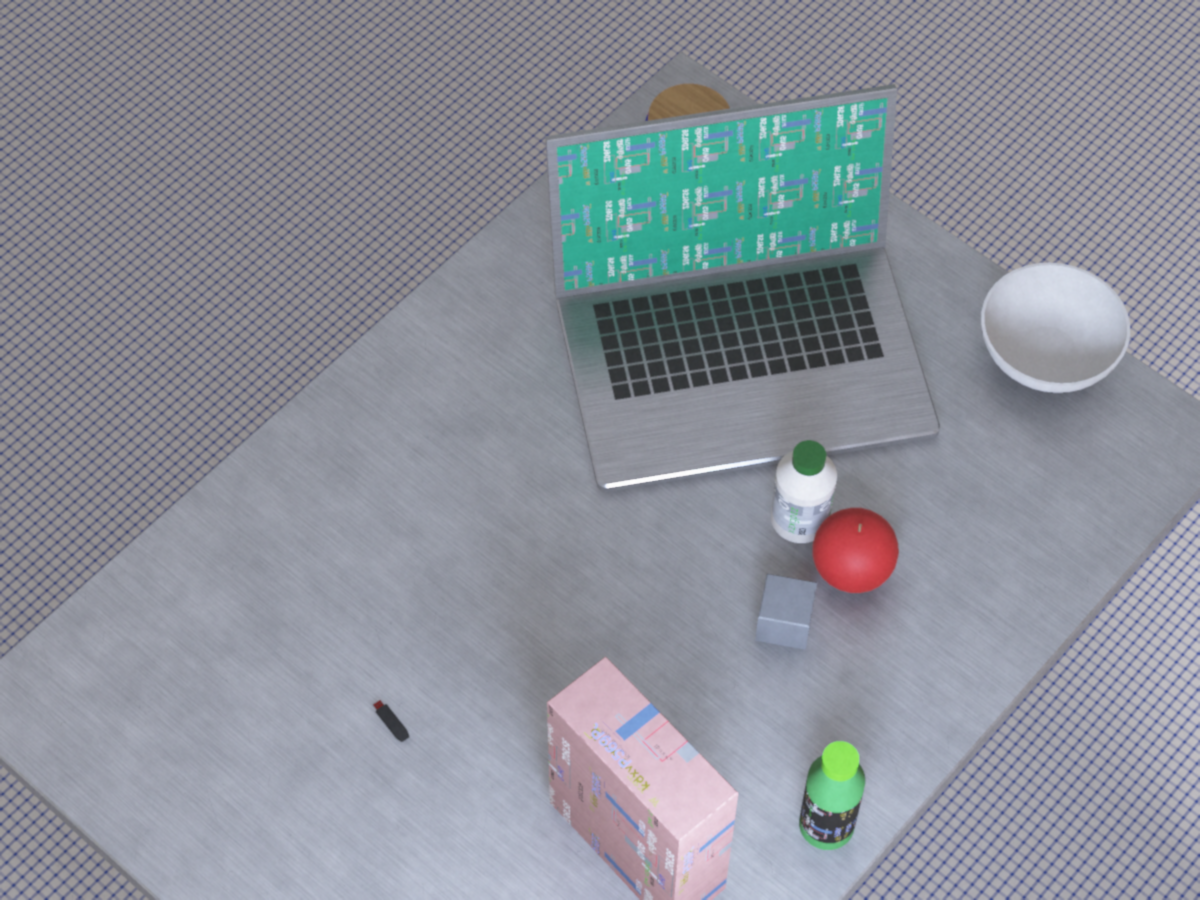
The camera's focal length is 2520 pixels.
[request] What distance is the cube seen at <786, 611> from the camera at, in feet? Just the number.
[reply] 7.3
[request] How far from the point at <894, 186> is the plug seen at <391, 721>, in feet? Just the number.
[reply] 5.7
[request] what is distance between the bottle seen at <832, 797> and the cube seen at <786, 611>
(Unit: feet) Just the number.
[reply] 0.7
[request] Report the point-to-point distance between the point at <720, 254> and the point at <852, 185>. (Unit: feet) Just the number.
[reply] 0.5
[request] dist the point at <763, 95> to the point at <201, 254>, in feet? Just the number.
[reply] 2.9
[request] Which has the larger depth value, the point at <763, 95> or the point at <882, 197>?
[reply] point at <763, 95>
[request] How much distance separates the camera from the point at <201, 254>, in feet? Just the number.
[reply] 11.9
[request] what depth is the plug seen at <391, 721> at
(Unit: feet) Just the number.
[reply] 7.3
